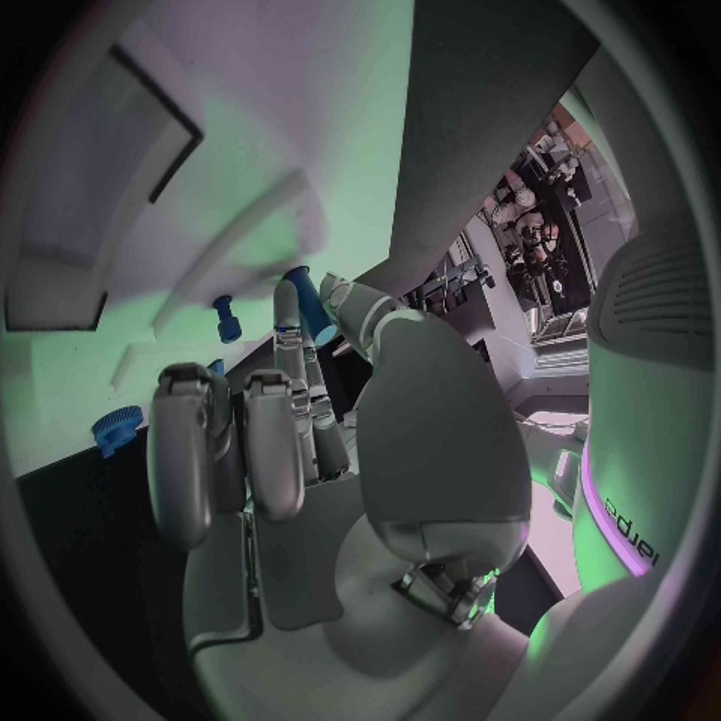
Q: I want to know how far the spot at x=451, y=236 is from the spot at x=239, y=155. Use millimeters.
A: 329 mm.
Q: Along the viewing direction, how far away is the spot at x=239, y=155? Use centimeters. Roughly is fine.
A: 5 cm.
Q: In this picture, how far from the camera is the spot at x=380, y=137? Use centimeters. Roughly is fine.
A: 7 cm.
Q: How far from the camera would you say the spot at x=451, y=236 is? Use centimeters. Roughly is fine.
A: 29 cm.
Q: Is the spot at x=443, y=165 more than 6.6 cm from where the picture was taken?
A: Yes.
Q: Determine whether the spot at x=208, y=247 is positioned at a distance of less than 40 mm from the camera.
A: No.
